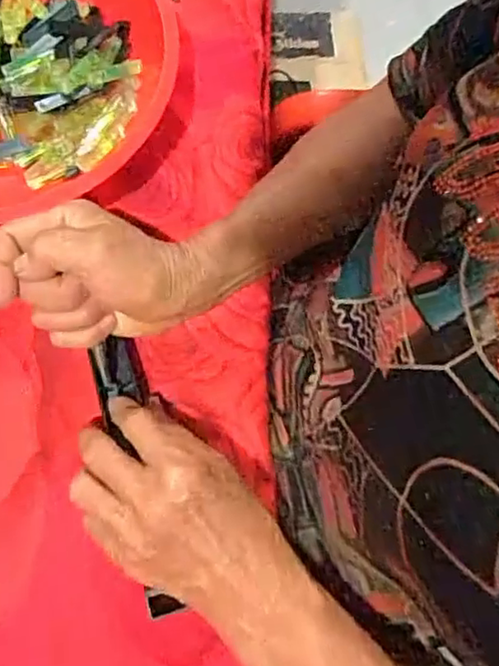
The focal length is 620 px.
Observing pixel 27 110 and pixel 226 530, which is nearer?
pixel 226 530

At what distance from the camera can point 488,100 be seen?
0.256 m

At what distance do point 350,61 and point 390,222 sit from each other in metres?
0.654

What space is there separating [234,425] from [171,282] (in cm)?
10.8

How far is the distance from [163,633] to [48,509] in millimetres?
86

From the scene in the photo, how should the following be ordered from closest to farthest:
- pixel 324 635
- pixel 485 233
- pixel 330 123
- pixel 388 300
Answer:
pixel 485 233 → pixel 388 300 → pixel 324 635 → pixel 330 123

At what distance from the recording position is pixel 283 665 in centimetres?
32.5

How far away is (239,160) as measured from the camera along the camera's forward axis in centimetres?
44.5

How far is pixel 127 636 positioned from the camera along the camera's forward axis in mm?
360

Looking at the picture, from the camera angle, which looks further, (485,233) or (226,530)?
(226,530)

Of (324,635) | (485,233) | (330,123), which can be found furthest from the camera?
(330,123)

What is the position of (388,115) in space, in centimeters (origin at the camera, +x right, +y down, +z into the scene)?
(8.3, -13.2, 37.0)

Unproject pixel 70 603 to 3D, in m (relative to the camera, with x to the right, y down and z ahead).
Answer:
(-0.099, 0.141, 0.358)

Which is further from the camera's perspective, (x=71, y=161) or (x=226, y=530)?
(x=71, y=161)

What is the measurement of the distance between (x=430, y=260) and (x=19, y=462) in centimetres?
25.4

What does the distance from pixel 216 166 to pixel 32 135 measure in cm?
13.5

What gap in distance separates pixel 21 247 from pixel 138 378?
0.368 ft

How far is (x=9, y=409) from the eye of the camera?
0.377 metres

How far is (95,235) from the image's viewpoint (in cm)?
30.9

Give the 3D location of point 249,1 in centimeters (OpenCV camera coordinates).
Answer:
(0.3, -27.7, 47.9)

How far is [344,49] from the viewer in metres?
0.827

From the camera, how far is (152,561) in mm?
323

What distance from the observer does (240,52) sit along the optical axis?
46.6 cm
